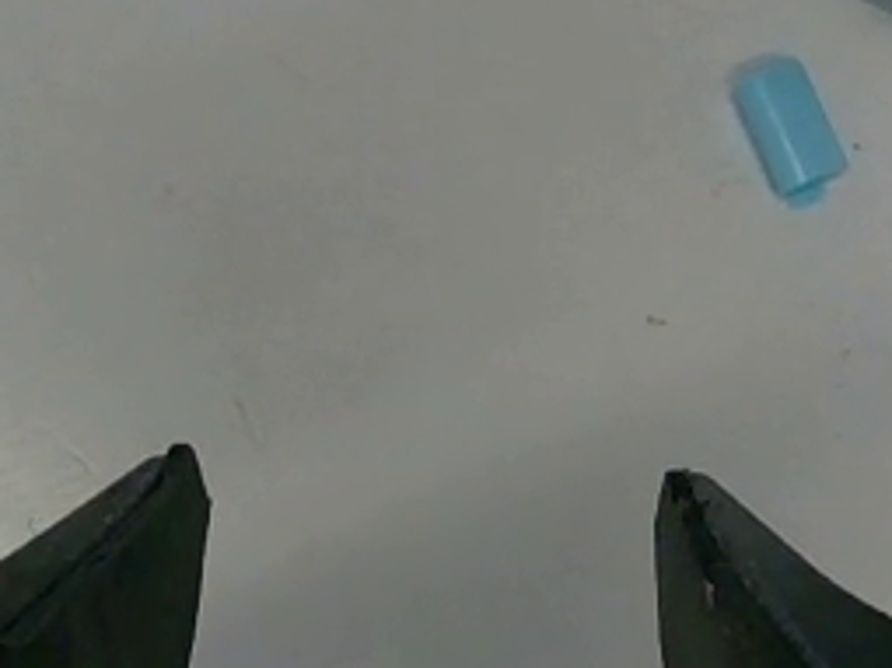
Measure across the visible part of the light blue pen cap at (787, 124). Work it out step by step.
True size ~ 4.7 cm
Endpoints: (755, 60), (823, 194)
Apparent size = sqrt((823 - 755)**2 + (194 - 60)**2) = 150 px
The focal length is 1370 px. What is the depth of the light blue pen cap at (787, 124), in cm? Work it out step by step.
Distance = focal length * true size / apparent size = 1370 * 4.7 / 150 = 42.9 cm
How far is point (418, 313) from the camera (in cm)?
40.0
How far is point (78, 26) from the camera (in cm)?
39.2
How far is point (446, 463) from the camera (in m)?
0.394
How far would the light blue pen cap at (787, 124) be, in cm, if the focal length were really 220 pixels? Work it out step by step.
Distance = focal length * true size / apparent size = 220 * 4.7 / 150 = 6.9 cm
